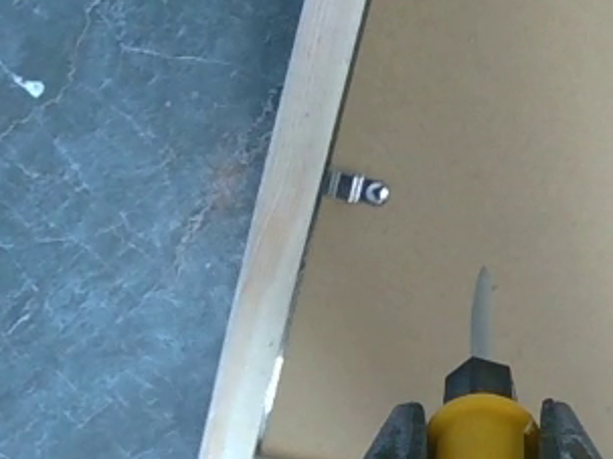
What's the straight distance from pixel (39, 53) over to pixel (318, 94)? Measure in mm. 75
What's the straight distance from pixel (470, 249) over to pixel (100, 152)? Measure in mm. 108
What's the straight distance from pixel (373, 284) over to pixel (561, 98)? Measure in mm. 78
How far away from the viewer does pixel (318, 94) sit? Measure in mm. 255
At what distance from the camera does pixel (373, 284) appear? Measure in mm. 264
what is distance of pixel (39, 53) to the camera
Measure in mm. 262
